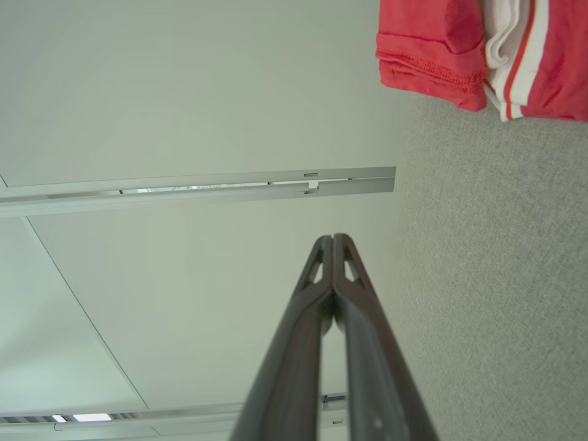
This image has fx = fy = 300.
[request] How much farther from the viewer is the spot at pixel (52, 203) than the garment near (477, 54)?
[reply] Something like 683 millimeters.
[request] What's the depth to the spot at pixel (558, 154)?
[reply] Approximately 135 millimeters.
[request] The spot at pixel (80, 109) is how far from the camera?
[reply] 721 millimeters.
[request] Which of these is closer to the viewer: the spot at pixel (68, 139) or the spot at pixel (149, 55)?
[reply] Pretty sure it's the spot at pixel (149, 55).
[request] Tell me the distance between the spot at pixel (68, 139) and the garment near (477, 54).
[reply] Just about 887 millimeters.
[request] Estimate the distance from the camera to the spot at pixel (190, 235).
[reply] Looks like 894 millimeters.
